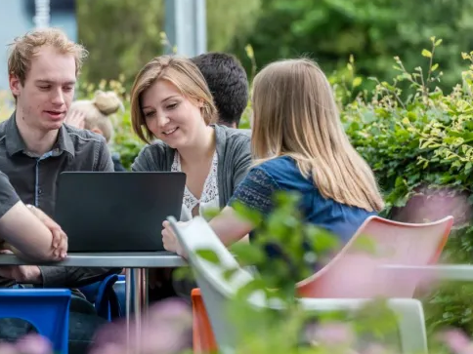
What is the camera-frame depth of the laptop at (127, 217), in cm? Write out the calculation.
Edge pixels: (53, 212), (180, 213)
Real span across the view ≈ 27.0 cm
Apparent span = √((180 − 53)² + (213 − 212)²) = 127 px
Focal length ≈ 3050 px
Depth = focal length × real span / apparent span = 3050 × 27.0 / 127 = 648.4 cm
